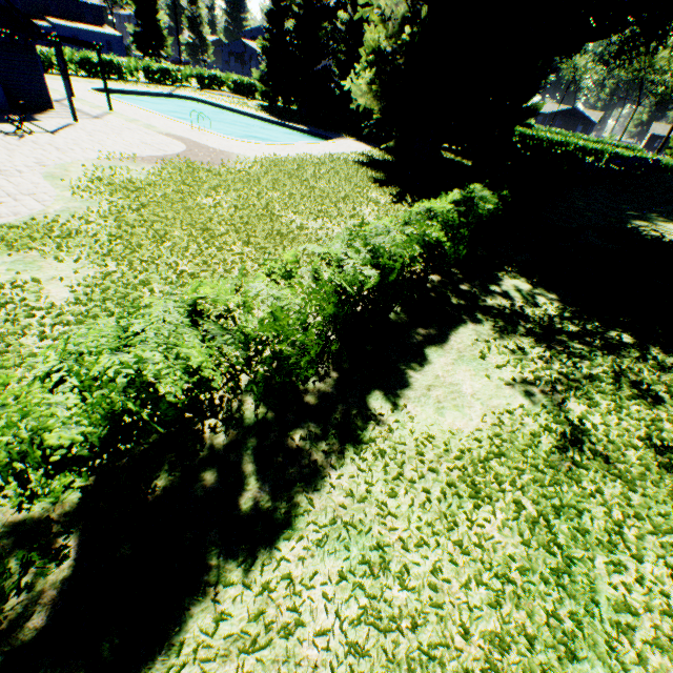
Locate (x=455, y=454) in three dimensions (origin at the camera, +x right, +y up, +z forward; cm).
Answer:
(153, -152, 431)

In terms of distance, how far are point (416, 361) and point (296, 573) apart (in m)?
3.84

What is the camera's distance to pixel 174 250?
7.94 meters

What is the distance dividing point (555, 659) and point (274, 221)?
1048 centimetres

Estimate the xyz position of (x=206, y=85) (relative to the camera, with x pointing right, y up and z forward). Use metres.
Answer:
(-16.19, 31.26, 41.94)

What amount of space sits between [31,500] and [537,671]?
403 cm

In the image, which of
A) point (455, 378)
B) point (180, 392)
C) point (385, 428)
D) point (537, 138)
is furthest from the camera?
point (537, 138)

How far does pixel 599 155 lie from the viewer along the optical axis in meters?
46.5

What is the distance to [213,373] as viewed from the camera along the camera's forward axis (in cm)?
470

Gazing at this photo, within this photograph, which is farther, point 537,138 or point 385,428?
point 537,138

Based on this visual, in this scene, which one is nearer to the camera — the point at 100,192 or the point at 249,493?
the point at 249,493

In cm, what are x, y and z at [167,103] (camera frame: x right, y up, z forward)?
(-1639, 2263, 3269)

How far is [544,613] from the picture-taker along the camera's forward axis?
2996 millimetres

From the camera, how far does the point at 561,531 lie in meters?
3.48

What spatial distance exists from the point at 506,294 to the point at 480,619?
7.57m

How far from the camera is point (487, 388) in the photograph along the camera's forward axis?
5.59 metres

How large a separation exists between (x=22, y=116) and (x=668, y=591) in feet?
72.6

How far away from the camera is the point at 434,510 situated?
3.71 meters

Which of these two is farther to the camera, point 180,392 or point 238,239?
point 238,239

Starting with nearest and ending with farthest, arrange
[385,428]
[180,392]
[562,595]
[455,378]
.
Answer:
[180,392], [562,595], [385,428], [455,378]

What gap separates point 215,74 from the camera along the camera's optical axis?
4222 centimetres

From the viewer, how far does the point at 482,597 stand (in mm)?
3027

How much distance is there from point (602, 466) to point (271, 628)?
14.0 ft
